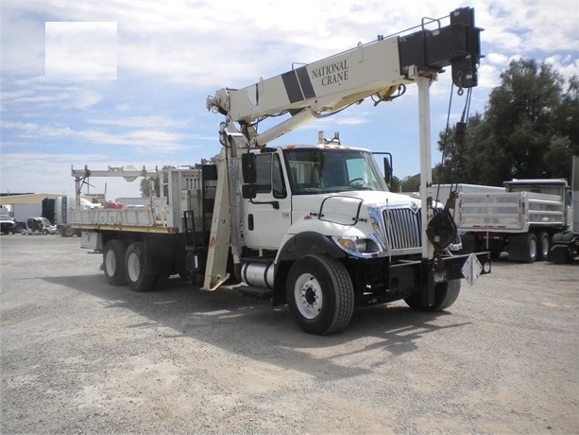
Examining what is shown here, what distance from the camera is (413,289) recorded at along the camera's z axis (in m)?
7.64

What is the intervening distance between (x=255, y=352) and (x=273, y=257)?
2434 mm

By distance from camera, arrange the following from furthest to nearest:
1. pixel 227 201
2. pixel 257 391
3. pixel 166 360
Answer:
pixel 227 201
pixel 166 360
pixel 257 391

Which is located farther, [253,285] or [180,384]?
[253,285]

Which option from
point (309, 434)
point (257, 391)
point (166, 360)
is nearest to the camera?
point (309, 434)

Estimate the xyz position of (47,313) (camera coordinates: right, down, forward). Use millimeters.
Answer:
(-4107, 1628, 9191)

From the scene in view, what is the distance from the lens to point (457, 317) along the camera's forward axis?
8.41 m

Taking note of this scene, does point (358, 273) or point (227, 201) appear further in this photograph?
point (227, 201)

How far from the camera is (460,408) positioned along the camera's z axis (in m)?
4.68

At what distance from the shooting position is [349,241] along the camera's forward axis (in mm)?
6898

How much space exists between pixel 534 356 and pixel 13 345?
647cm

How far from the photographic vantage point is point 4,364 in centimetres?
623

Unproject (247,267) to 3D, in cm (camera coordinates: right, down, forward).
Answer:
(-68, 81, 888)

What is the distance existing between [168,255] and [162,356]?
511 centimetres

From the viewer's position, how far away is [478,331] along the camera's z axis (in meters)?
7.42

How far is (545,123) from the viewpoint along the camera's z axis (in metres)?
34.9

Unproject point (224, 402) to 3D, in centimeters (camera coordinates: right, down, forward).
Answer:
(-59, 167, 490)

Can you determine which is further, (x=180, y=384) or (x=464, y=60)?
(x=464, y=60)

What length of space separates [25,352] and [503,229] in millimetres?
14385

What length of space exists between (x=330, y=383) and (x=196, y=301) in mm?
5462

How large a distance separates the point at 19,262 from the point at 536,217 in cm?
1757

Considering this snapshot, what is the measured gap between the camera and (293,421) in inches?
175

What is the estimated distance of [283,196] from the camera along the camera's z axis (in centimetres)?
841
